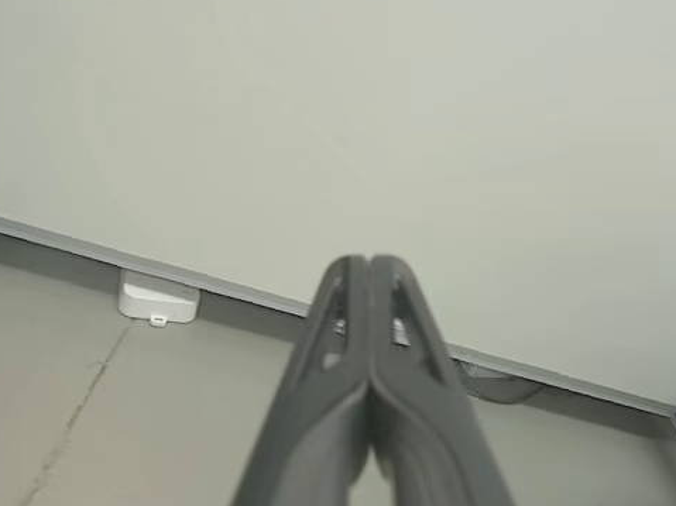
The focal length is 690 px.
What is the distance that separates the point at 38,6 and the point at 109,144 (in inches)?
5.98

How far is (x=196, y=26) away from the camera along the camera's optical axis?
683 millimetres

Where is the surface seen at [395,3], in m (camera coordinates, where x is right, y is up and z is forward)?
(0.057, 0.242, 0.656)

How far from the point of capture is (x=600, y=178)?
73.8 cm

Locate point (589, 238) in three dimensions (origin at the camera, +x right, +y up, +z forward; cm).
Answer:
(29.2, 1.7, 78.0)

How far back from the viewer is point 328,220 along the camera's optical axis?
789 millimetres

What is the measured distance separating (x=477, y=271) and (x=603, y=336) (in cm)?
19.2

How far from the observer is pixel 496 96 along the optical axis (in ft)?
2.29

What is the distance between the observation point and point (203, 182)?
30.46 inches

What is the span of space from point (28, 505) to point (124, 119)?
1.259 ft

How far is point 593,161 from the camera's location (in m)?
0.73

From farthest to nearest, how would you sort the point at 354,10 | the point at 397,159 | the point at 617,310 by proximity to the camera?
the point at 617,310, the point at 397,159, the point at 354,10

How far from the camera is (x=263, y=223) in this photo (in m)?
0.80

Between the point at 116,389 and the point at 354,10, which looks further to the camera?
the point at 116,389

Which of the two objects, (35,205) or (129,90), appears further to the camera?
(35,205)

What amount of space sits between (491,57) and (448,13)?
0.06m

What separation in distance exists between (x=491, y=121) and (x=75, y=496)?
1.773ft

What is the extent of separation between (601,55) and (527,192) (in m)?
0.17

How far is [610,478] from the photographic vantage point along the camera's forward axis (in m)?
0.87

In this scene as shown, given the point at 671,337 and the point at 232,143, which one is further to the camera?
the point at 671,337

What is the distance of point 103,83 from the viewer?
0.72 m

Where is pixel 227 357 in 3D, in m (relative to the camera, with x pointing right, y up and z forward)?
(-0.131, -0.126, 0.853)

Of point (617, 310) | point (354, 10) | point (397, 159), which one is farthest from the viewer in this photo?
point (617, 310)
